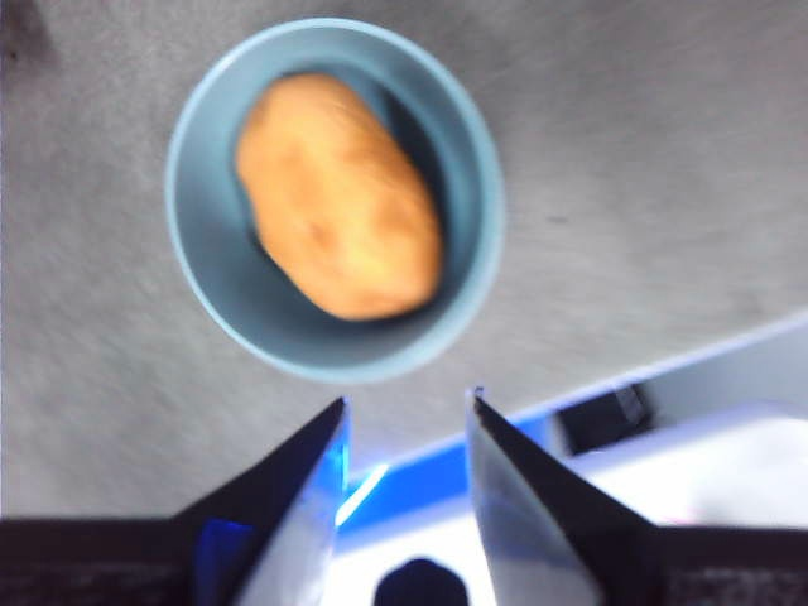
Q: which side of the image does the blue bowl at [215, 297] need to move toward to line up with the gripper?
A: right
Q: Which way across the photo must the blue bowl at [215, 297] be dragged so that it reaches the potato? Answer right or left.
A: right
